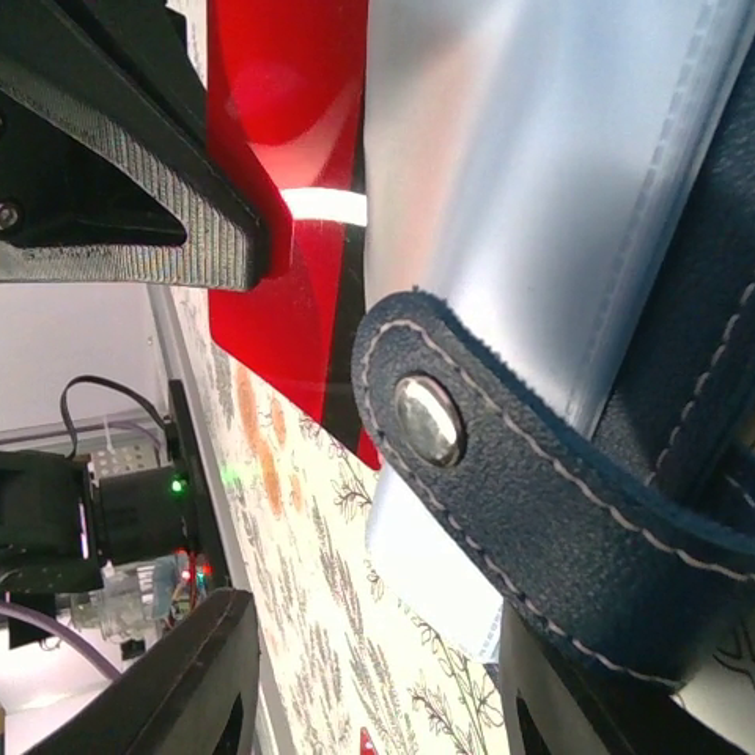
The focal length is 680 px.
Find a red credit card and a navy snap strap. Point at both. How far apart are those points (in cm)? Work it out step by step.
Red credit card: at (287, 43), depth ≈ 10.2 cm
Navy snap strap: at (629, 573), depth ≈ 5.3 cm
Offset in the image plane ≈ 7.5 cm
Depth offset = 10.2 - 5.3 = 4.9 cm
Distance = √(offset in the image plane² + depth offset²) = √(7.5² + 4.9²) = 9.0 cm
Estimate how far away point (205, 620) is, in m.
0.081
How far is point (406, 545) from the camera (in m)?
0.116
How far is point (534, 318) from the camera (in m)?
0.072
